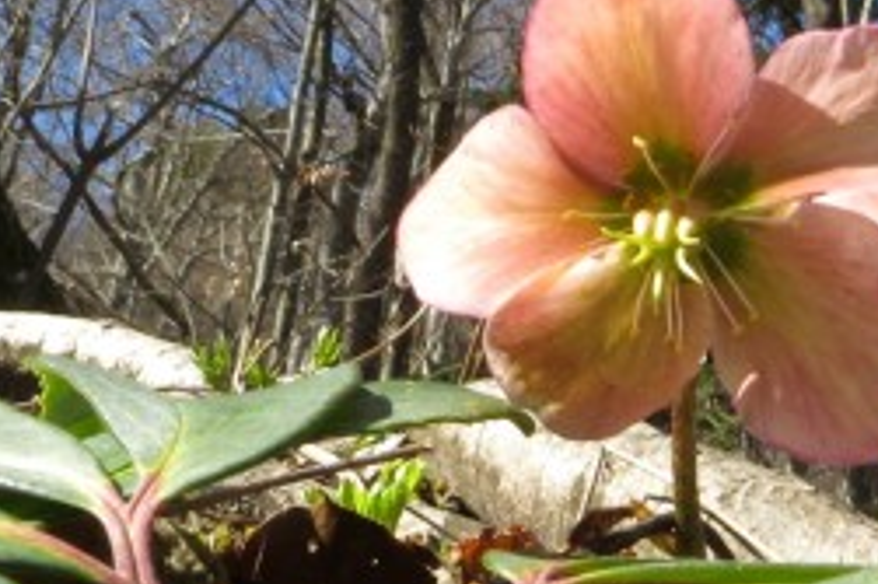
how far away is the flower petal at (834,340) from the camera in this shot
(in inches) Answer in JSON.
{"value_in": 13.0}
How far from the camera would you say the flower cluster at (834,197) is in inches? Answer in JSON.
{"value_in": 13.0}
